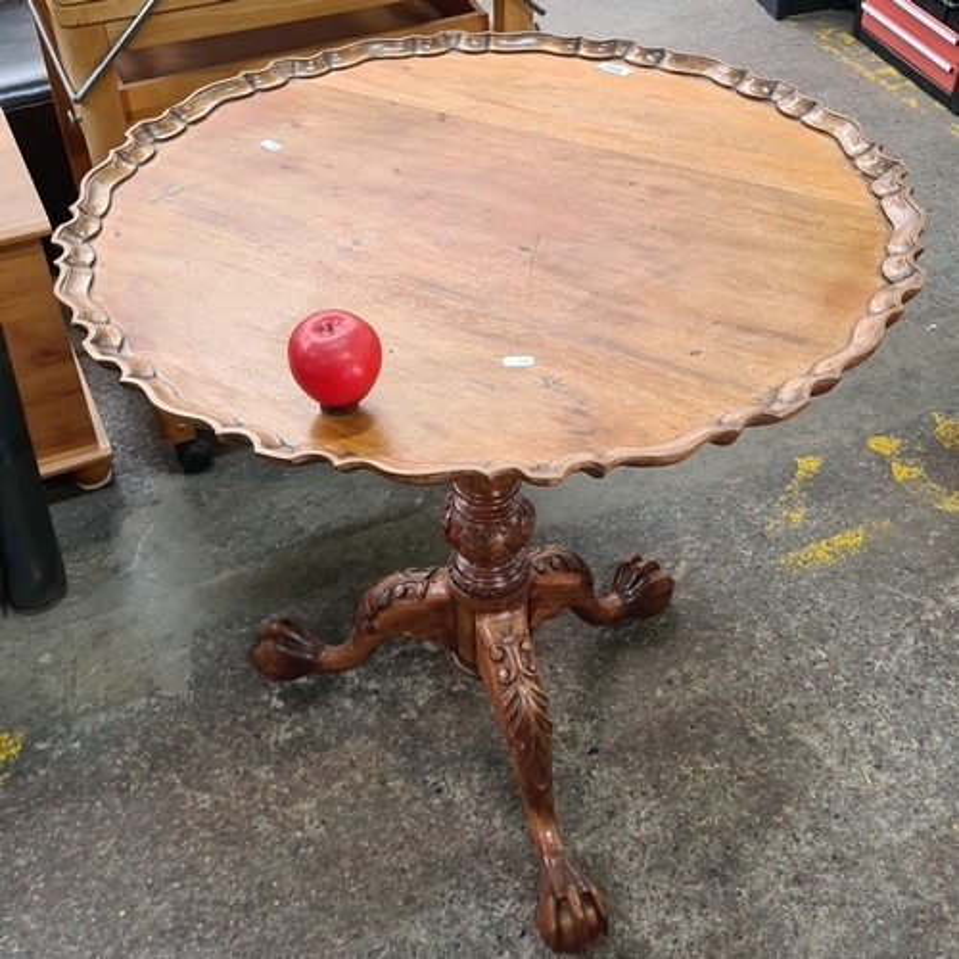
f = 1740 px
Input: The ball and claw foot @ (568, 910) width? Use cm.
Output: ~6.4 cm.
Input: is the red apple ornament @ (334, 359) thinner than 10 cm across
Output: Yes.
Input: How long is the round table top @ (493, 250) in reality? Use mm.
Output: ~766 mm.
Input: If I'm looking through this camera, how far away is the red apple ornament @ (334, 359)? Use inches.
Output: ~53.4 in.
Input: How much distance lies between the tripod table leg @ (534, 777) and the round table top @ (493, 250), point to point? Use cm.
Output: ~51.9 cm.
